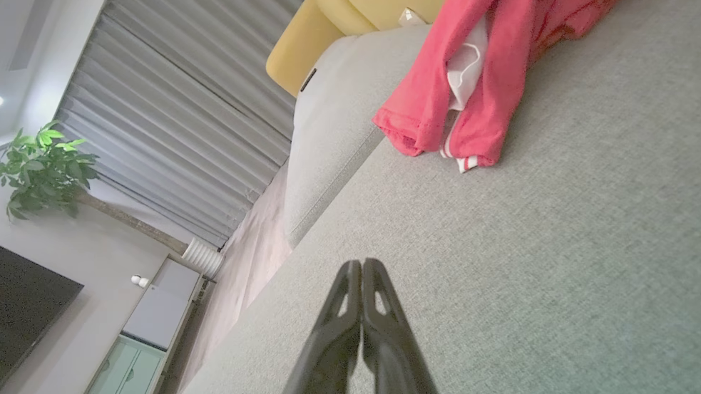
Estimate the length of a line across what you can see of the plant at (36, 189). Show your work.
Physical span ≈ 79.8 cm
Endpoints: (17, 219), (68, 139)
Apparent span = √((68 − 17)² + (219 − 139)²) = 95 px
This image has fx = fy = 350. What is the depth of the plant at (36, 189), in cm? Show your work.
Depth = focal length × physical span / apparent span = 350 × 79.8 / 95 = 294.0 cm
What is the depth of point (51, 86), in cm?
326.3
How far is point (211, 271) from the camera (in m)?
3.493
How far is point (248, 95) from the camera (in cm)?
358.2
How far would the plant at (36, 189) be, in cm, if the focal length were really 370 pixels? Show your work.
Depth = focal length × physical span / apparent span = 370 × 79.8 / 95 = 310.8 cm
